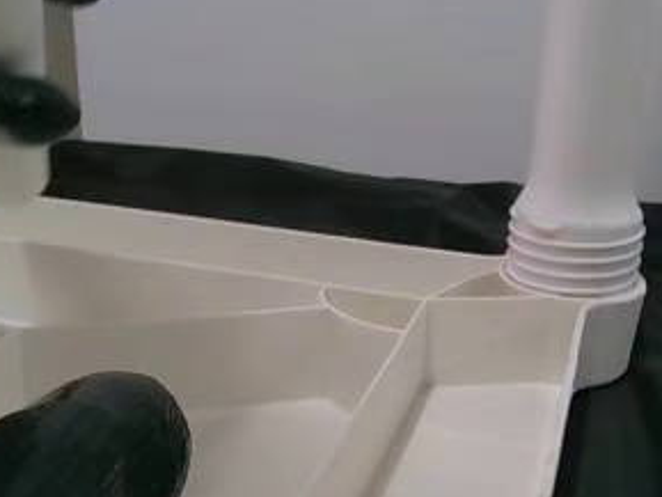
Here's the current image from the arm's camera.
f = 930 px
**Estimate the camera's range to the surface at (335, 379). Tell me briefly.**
11.7 inches or so.

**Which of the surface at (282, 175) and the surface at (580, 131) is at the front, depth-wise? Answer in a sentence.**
The surface at (580, 131) is closest.

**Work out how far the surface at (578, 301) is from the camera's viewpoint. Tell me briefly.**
About 11.4 inches from the camera.

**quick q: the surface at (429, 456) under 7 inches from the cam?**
no

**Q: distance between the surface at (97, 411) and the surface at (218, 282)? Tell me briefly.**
About 9.7 inches, straight-line.

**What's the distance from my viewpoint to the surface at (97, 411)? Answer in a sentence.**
I'd estimate 3.4 inches.

